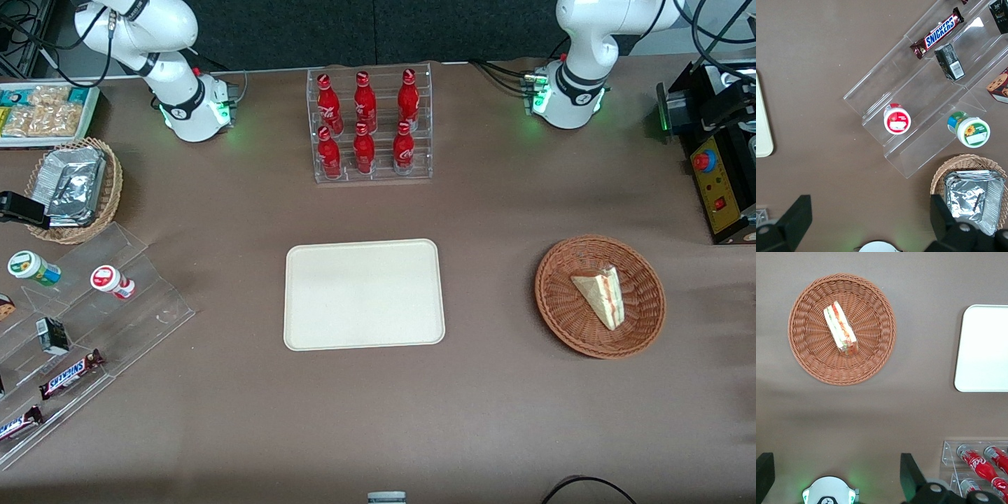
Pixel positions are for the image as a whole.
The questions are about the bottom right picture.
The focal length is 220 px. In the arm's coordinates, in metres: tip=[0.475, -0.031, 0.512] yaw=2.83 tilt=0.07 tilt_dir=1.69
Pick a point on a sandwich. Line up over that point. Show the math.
Sandwich: pixel (839, 328)
Where the gripper would land: (845, 367)
Error right in the image ≈ -0.010 m
Error up in the image ≈ 0.112 m
Image right, in the arm's axes = (cos(yaw), sin(yaw)) = (cos(2.83), sin(2.83)) = (-0.952, 0.307)
Image up, in the arm's axes = (-sin(yaw), cos(yaw)) = (-0.307, -0.952)
Move = error right × image right + error up × image up = -0.010 × (-0.952, 0.307) + 0.112 × (-0.307, -0.952) = (-0.025, -0.110) m
Target = tip + move = (0.475, -0.031) + (-0.025, -0.110) = (0.450, -0.141) m
Distance to move = √((-0.025)² + (-0.110)²) = 0.113 m
Lined up before moving (within 0.02 m)? 0.113 ≥ 0.02, so no
